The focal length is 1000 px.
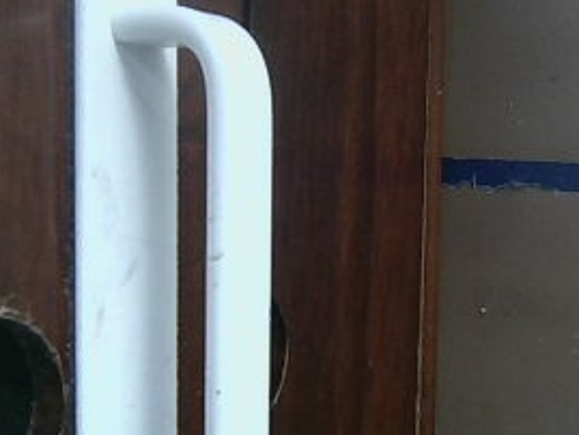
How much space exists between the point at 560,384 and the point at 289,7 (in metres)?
0.155

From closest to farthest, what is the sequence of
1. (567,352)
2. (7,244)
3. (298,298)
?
(7,244) → (298,298) → (567,352)

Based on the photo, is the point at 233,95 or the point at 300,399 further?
the point at 300,399

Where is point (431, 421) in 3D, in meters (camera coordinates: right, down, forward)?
(0.050, 0.072, 0.346)

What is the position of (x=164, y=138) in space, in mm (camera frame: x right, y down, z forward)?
(-26, -17, 221)

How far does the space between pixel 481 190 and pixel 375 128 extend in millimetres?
56

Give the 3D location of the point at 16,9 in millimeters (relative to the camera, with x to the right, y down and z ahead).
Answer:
(-50, -38, 196)

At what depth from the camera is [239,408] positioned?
0.651 ft

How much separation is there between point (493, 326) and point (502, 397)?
2.5 cm

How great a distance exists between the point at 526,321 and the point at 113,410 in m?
0.170

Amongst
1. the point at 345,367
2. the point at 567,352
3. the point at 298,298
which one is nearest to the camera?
the point at 298,298

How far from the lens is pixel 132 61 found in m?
0.213

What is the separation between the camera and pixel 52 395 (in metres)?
0.209

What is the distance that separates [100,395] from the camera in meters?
0.209

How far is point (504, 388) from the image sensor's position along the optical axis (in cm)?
33.9

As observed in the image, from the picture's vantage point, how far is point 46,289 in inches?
8.03

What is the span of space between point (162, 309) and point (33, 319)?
0.100ft

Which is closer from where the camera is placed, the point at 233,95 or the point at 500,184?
the point at 233,95

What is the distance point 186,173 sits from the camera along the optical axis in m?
0.230

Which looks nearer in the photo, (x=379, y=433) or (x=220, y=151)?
(x=220, y=151)

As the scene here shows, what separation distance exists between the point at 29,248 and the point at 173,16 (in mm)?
53

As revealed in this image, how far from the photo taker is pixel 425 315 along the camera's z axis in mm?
339

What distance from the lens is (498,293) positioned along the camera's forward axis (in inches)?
13.39
